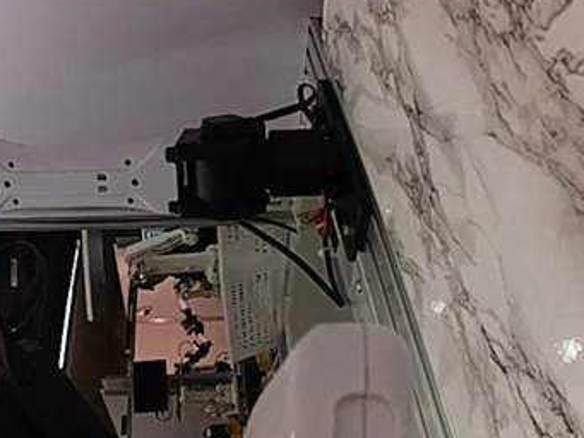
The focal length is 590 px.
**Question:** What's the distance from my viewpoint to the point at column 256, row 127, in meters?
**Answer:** 0.505 m.

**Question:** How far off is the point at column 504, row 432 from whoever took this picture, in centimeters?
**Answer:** 24.9 cm.

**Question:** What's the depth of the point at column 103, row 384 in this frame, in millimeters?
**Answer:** 3688 mm.

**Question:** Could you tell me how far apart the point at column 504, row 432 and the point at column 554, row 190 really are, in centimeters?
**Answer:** 11.7 cm.

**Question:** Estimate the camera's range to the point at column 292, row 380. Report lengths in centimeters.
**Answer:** 6.8 cm.

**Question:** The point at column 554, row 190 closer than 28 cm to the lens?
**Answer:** Yes.

